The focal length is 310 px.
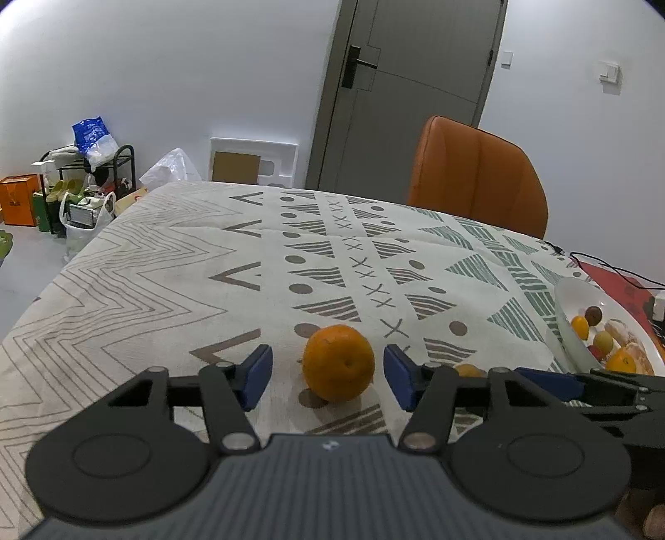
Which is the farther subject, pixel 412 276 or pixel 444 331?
pixel 412 276

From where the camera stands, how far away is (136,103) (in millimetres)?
1221

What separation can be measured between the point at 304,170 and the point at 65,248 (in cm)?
141.3

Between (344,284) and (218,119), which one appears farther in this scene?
(218,119)

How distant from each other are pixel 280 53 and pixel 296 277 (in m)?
1.465

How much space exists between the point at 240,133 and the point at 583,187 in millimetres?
1582

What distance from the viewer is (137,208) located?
312 millimetres

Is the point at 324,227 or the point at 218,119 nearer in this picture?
the point at 324,227

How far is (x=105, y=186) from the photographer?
131.1cm

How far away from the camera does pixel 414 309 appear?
24.4 centimetres

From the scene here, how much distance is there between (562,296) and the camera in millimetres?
277

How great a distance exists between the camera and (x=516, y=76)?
3.594 ft

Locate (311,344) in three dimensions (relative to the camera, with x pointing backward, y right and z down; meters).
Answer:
(-0.164, -0.010, 0.036)

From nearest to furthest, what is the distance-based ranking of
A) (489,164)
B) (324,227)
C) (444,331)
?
(444,331), (324,227), (489,164)

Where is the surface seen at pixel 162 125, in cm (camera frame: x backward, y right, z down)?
(-132.7, -89.1, -81.2)

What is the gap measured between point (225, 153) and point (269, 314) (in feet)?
4.807

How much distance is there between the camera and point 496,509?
0.036 m

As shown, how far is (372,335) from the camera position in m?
0.212

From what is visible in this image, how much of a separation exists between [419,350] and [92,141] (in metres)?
1.760

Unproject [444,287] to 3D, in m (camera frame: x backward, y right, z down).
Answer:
(-0.288, 0.112, 0.010)

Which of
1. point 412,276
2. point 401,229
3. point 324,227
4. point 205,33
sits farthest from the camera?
point 205,33

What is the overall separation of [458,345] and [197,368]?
189mm

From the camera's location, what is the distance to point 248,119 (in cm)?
138.7
